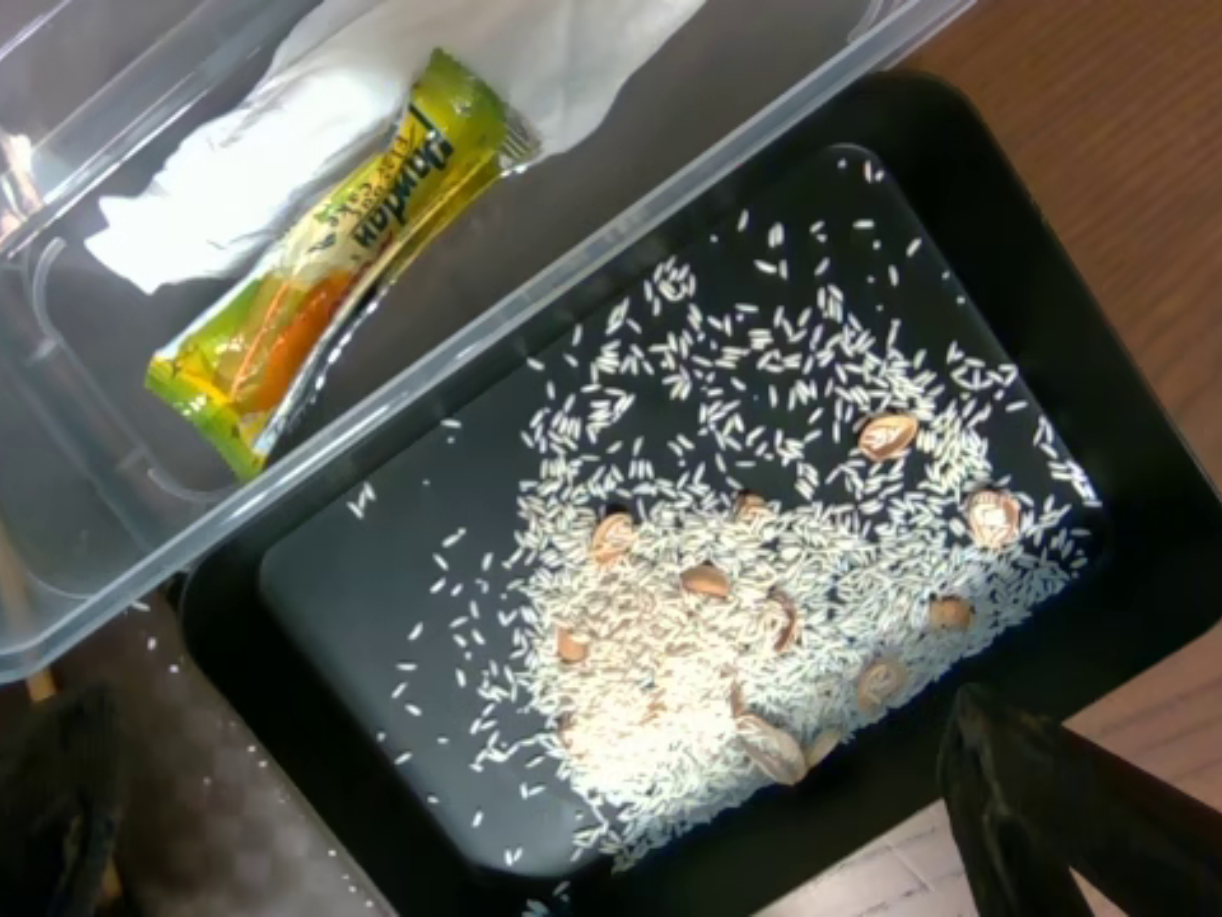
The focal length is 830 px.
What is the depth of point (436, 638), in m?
0.283
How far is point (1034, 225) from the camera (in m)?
0.224
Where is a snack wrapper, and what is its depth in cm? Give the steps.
Location: (235, 370)
Endpoints: (196, 424), (498, 99)
Apparent size = √((498 - 196)² + (424 - 99)²) = 444 px
Actual size ≈ 13.3 cm
Depth = focal length × actual size / apparent size = 830 × 13.3 / 444 = 24.9 cm
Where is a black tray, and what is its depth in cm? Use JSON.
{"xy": [1162, 584], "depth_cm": 25.9}
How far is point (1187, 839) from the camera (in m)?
0.062
